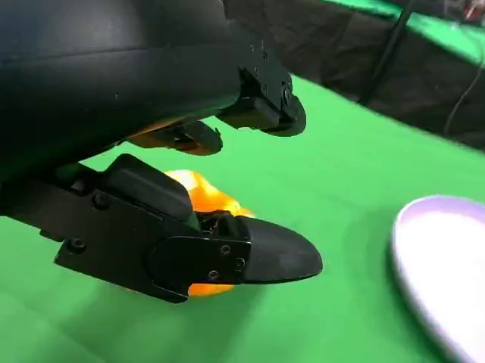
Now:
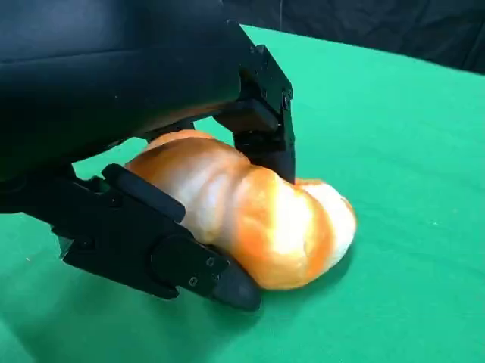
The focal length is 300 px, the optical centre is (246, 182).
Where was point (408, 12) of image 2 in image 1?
[327, 38]
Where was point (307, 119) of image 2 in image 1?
[234, 142]
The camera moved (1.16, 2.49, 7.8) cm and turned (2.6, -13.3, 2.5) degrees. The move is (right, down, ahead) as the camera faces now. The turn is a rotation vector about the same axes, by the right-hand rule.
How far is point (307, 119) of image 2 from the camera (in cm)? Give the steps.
In image 1: (234, 142)
Lens distortion: small
Without the rotation = (234, 142) rotated by (-2.6, 13.3, -2.5) degrees = (303, 154)
Disparity in y = 154 − 119 = 35 px
Pixels from centre = 154 − 182 = -28 px
Depth = (focal length × move down − pixels from centre × move ahead) ÷ disparity = (300 × 2.49 − (-28) × 7.8) ÷ 35 = (747 − (-218.4)) ÷ 35 = 965.4 ÷ 35 = 27.6 cm
